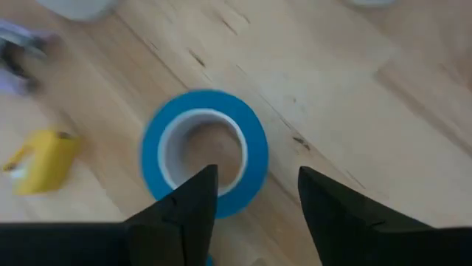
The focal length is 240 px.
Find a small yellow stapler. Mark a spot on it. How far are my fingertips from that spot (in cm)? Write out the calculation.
Where the fingertips would meet: at (260, 176), depth ≈ 10.9 cm
Small yellow stapler: at (48, 151), depth ≈ 13.2 cm
Ahead = object depth - fingertip depth = 13.2 - 10.9 = 2.3 cm
Right of the fingertips ≈ -11.5 cm
Down from the fingertips ≈ -1.0 cm
Total distance = √(ahead² + right² + down²) = √(2.3² + (-11.5)² + (-1.0)²) = 11.8 cm
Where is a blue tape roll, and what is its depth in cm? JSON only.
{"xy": [212, 103], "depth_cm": 11.5}
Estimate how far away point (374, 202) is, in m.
0.07
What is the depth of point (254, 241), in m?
0.13
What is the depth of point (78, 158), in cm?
14.7
